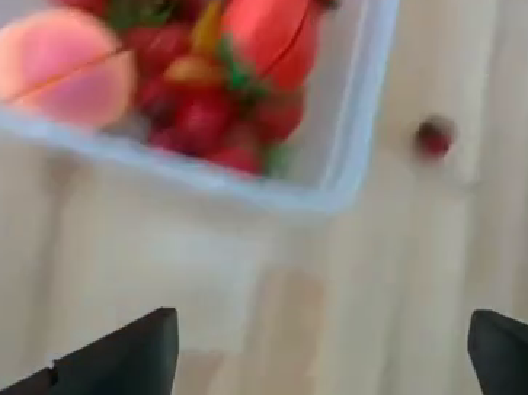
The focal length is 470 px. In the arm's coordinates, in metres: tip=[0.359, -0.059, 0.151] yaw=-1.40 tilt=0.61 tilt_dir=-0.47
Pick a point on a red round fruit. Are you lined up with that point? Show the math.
Red round fruit: pixel (236, 157)
Spot straight below the gripper: (197, 316)
Offset right in the picture ≈ 0.009 m
Offset up in the picture ≈ 0.074 m
Picture right, in the arm's axes = (cos(yaw), sin(yaw)) = (cos(-1.40), sin(-1.40)) = (0.170, -0.985)
Picture up, in the arm's axes = (-sin(yaw), cos(yaw)) = (0.985, 0.170)
Move = offset right × picture right + offset up × picture up = 0.009 × (0.170, -0.985) + 0.074 × (0.985, 0.170) = (0.074, 0.004) m
Goal = tip + move = (0.359, -0.059) + (0.074, 0.004) = (0.433, -0.055) m
Distance to move = √(0.074² + 0.004²) = 0.074 m
Lined up (within 0.02 m)? 0.074 ≥ 0.02, so no
